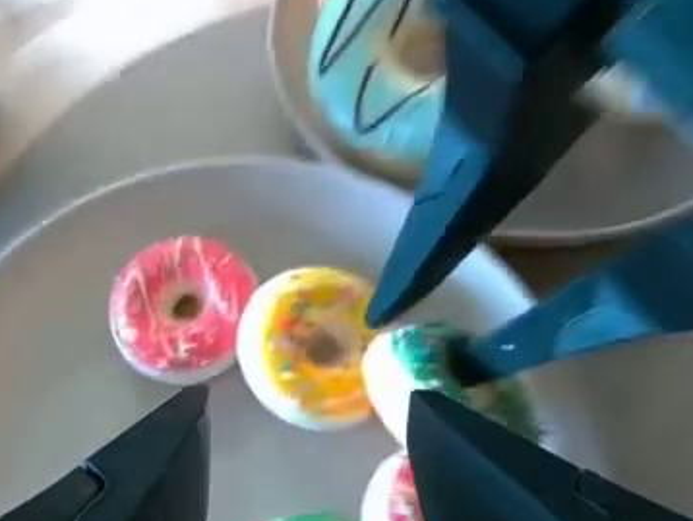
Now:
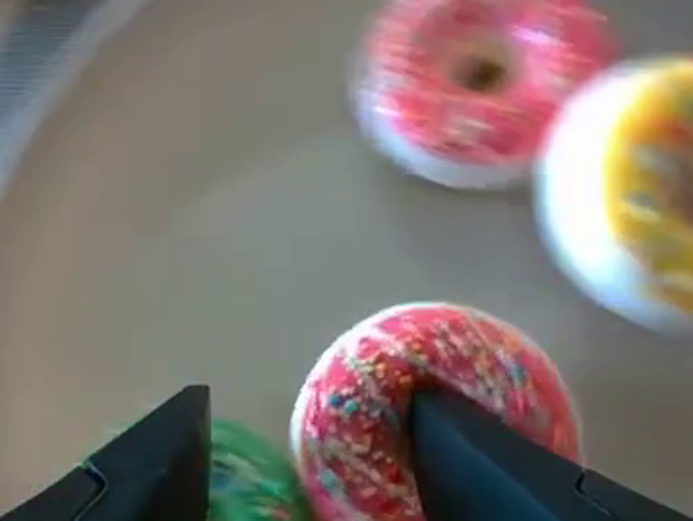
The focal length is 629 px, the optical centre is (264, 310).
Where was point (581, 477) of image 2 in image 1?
on the gripper
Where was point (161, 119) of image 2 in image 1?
[68, 304]
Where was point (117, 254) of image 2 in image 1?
[41, 402]
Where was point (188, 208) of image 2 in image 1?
[91, 366]
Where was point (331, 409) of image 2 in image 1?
hidden
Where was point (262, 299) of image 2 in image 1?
hidden
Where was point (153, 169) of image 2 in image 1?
[65, 340]
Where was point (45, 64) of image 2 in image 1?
out of view
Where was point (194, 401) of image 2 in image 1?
on the gripper
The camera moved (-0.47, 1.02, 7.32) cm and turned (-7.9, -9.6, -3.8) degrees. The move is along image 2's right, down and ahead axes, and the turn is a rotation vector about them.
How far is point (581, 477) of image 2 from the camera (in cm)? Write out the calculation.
Match in image 1: it moves with the camera, so can't triangulate
Depth ≈ 7.3 cm
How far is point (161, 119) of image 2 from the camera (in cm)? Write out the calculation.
Match in image 1: (68, 304)
Lens distortion: small
With the camera's turn undone = (68, 304) rotated by (7.9, 9.6, 3.8) degrees = (181, 209)
Parallax in y = 209 − 119 = 90 px
Pixels from centre = 209 − 310 = -101 px
Depth = (focal length × move down − pixels from centre × move ahead) / parallax = (629 × 1.02 − (-101) × 7.32) / 90 = (641.58 − (-739.32)) / 90 = 1380.9 / 90 = 15.3 cm
